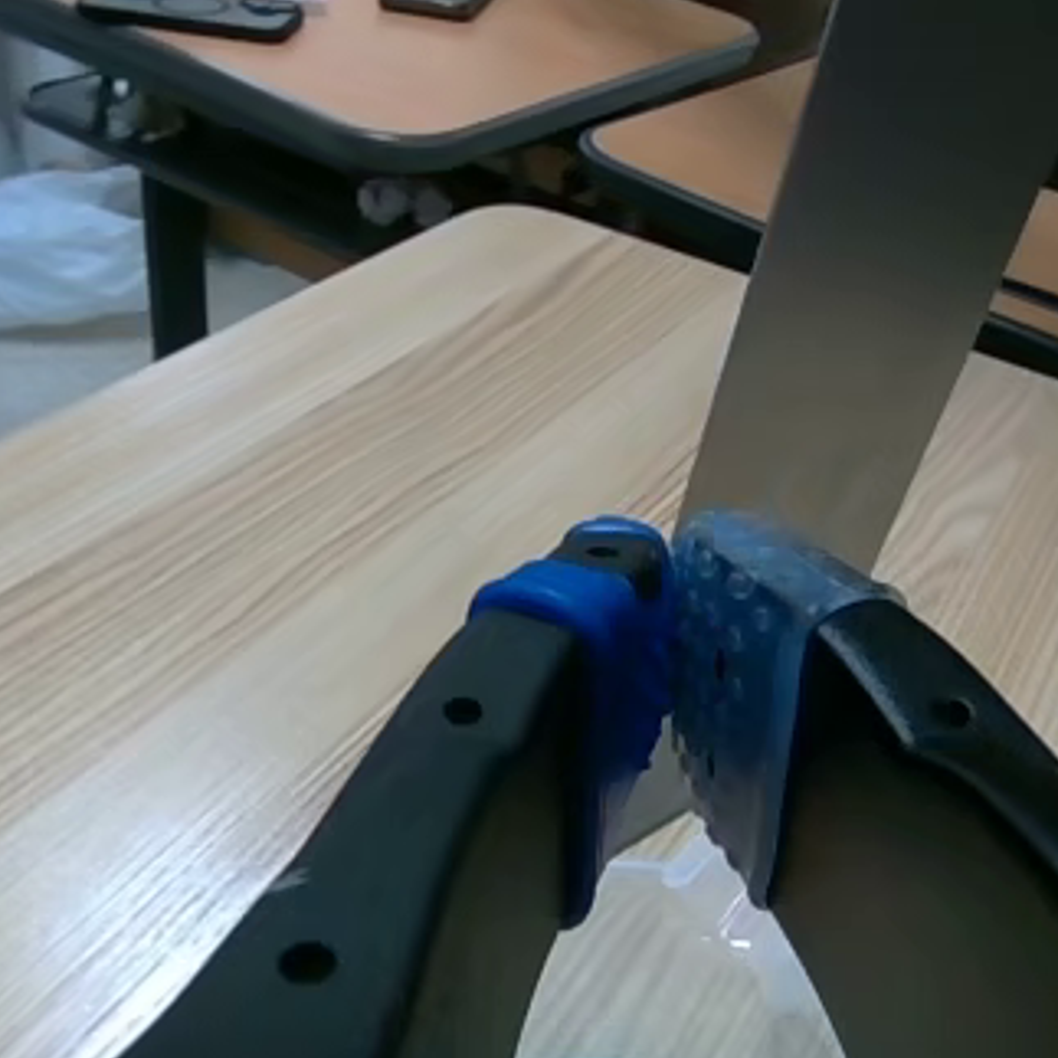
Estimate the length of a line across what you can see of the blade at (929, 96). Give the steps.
Actual size: about 2.6 cm
Edge pixels: (824, 50), (1053, 150)
Apparent size = sqrt((1053 - 824)^2 + (150 - 50)^2) = 250 px
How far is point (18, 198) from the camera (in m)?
2.065
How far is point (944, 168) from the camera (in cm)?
13.3
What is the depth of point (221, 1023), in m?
0.063
